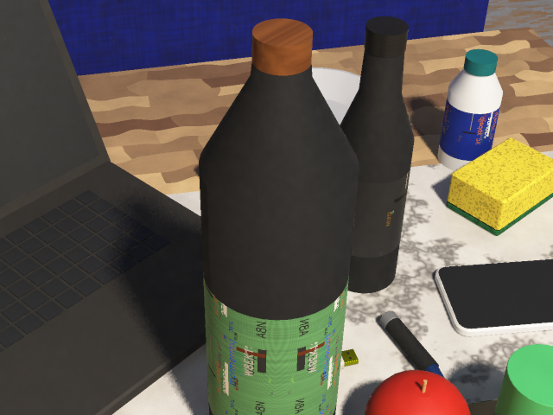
Find the distance between the sponge near 501,186 and the bottle near 276,236. Give it in millimeters. Answer in JSON.
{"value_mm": 394}
What's the depth to the sponge near 501,186? Give it in millimeters. Answer in JSON.
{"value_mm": 791}
how about the bottle near 276,236, is it farther than 690 millimeters from the camera
Answer in JSON.
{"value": false}
